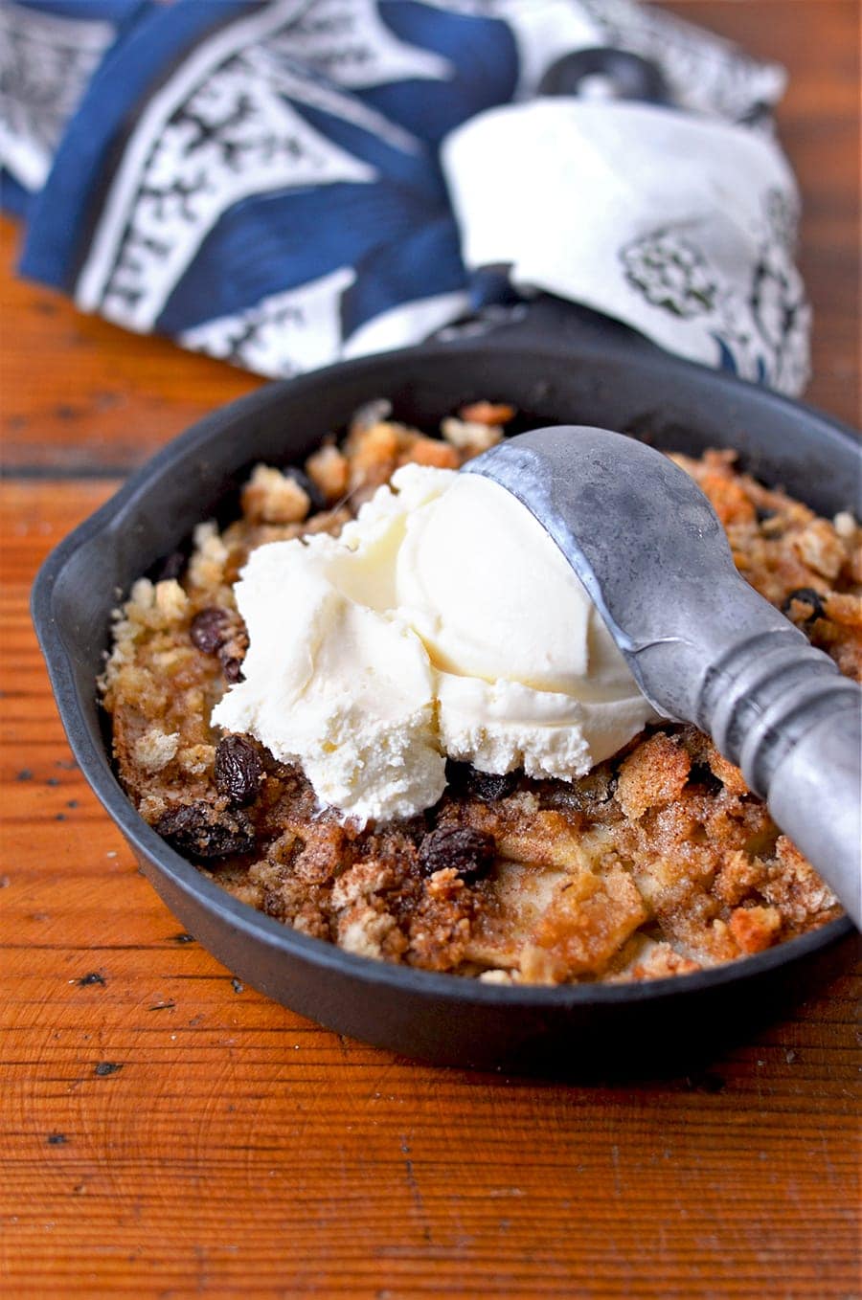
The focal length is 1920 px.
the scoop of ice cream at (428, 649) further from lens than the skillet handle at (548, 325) No
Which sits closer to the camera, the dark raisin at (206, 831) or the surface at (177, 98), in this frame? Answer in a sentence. The dark raisin at (206, 831) is in front.
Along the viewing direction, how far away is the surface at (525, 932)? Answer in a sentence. It's about 33.7 cm away.
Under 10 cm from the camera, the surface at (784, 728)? No
